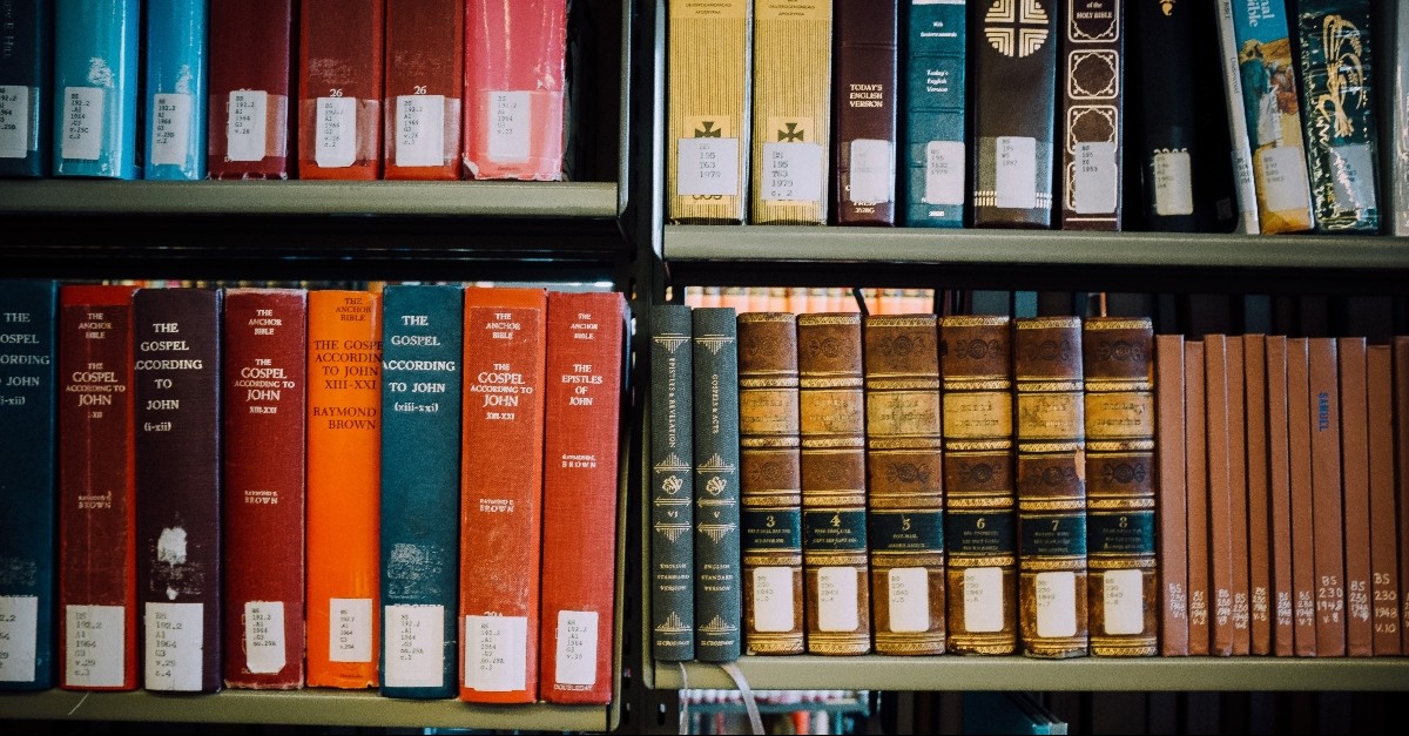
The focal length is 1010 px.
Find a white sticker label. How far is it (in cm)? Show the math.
Location: (415, 646)
Opposite edges: (413, 687), (416, 605)
Size in pixels = √((416 - 413)² + (687 - 605)²) = 82 px
True size ≈ 4.8 cm
Distance from the camera = focal length · true size / size in pixels = 1010 · 4.8 / 82 = 59.1 cm
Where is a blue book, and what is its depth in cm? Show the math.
Location: (418, 488)
Opposite edges: (418, 696), (422, 288)
Size in pixels = √((422 - 418)² + (696 - 288)²) = 408 px
True size ≈ 24.1 cm
Distance from the camera = focal length · true size / size in pixels = 1010 · 24.1 / 408 = 59.7 cm
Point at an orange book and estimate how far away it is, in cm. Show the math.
Location: (344, 486)
Opposite edges: (341, 687), (346, 292)
Size in pixels = √((346 - 341)² + (687 - 292)²) = 395 px
True size ≈ 23.6 cm
Distance from the camera = focal length · true size / size in pixels = 1010 · 23.6 / 395 = 60.3 cm
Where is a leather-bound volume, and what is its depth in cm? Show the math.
Location: (769, 484)
Opposite edges: (767, 312), (775, 653)
Size in pixels = √((775 - 767)² + (653 - 312)²) = 341 px
True size ≈ 21.0 cm
Distance from the camera = focal length · true size / size in pixels = 1010 · 21.0 / 341 = 62.2 cm
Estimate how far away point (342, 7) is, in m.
0.61
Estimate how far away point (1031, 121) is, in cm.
62.2
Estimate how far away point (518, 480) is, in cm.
59.2
